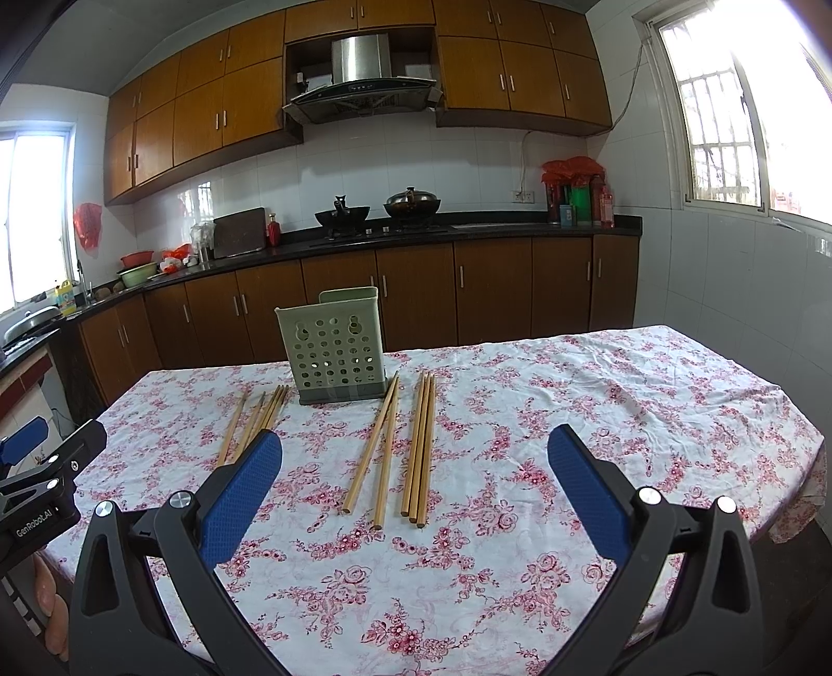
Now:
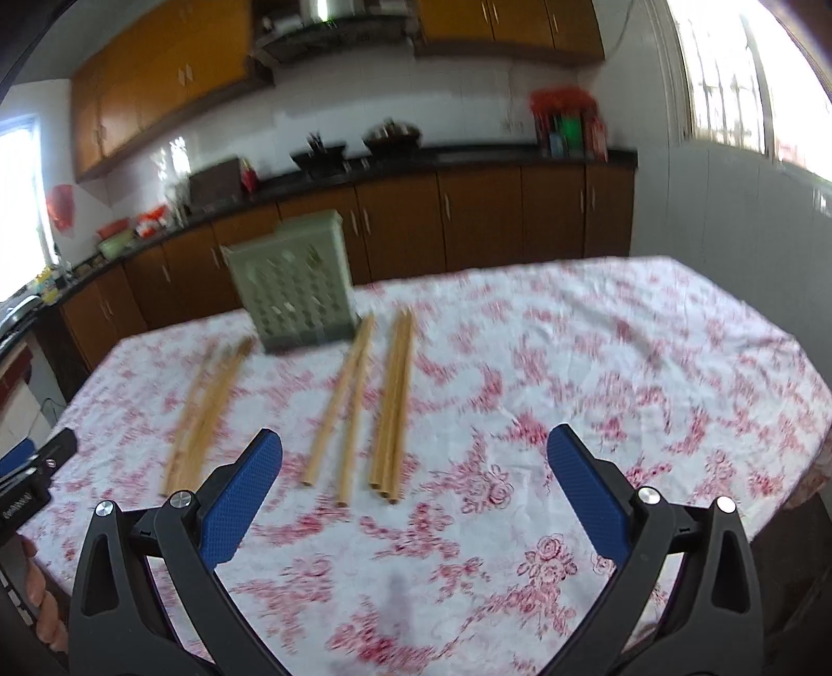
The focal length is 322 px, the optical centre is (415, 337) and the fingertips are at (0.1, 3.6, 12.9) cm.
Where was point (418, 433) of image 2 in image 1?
[440, 475]
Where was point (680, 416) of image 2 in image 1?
[661, 462]
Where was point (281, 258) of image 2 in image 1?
[326, 321]
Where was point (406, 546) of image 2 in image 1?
[431, 559]
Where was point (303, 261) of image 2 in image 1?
[345, 326]
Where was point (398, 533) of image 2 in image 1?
[424, 550]
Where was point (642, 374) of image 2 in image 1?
[630, 429]
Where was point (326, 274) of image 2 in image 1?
[364, 340]
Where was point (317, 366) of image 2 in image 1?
[351, 418]
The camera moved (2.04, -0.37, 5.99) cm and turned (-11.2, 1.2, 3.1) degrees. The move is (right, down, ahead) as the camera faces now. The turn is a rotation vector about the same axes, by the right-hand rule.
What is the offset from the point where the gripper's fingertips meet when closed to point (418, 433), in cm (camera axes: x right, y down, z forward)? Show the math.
Match in image 1: (440, 475)
Lens distortion: too large to triangulate
Depth by eye ≈ 24.3 cm
Right of the camera ≈ 0.2 cm
Down from the camera ≈ 7.4 cm
Offset = (right, down, depth) - fingertips = (0.2, 7.4, 24.3) - (0.1, 3.6, 12.9) = (0.1, 3.8, 11.4) cm
Between the fingers? no
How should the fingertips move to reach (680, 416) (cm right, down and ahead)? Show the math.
Match in image 1: (661, 462)
Lens distortion: large, but it mostly cancels out here
Without the rotation = (661, 462) rotated by (11.2, -1.2, -3.1) degrees = (643, 380)
Parallax in x = 643 - 680 = -37 px
Pixels from centre = 643 - 415 = 228 px
Depth = (focal length × move right - pixels from centre × move ahead) / parallax = (322 × 2.04 - 228 × 5.99) / (-37) = (656.88 - 1365.72) / (-37) = -708.84 / (-37) = 19.2 cm
Right of the camera ≈ 21.9 cm
Down from the camera ≈ 6.5 cm
Offset = (right, down, depth) - fingertips = (21.9, 6.5, 19.2) - (0.1, 3.6, 12.9) = (21.8, 2.9, 6.3) cm
Between the fingers? no
